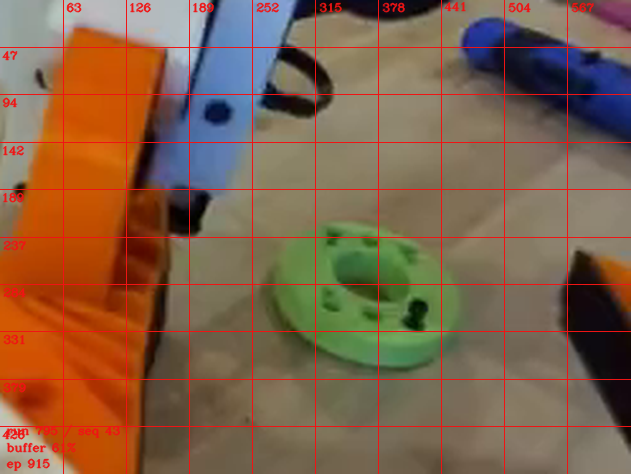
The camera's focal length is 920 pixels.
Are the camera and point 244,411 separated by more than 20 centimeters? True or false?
true
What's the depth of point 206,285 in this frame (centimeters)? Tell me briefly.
The picture puts point 206,285 at a depth of 44.8 centimeters.
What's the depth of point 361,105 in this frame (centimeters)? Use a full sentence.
The estimated depth of point 361,105 from the camera is 64.6 centimeters.
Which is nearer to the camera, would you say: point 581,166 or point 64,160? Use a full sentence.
Of point 581,166 and point 64,160, the shallower in depth is point 64,160.
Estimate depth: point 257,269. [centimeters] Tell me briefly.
Point 257,269 lies at roughly 47.1 centimeters from the camera.
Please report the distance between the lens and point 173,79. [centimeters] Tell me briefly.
The camera is separated from point 173,79 by 19.2 centimeters.
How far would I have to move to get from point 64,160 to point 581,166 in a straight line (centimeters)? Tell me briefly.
The distance separating point 64,160 and point 581,166 is roughly 53.1 centimeters.
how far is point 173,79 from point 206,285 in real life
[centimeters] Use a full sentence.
Point 173,79 lies at a distance from point 206,285 of about 26.4 centimeters.
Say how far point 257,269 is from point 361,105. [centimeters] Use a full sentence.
In the real scene, point 257,269 and point 361,105 are separated by 21.3 centimeters, point to point.
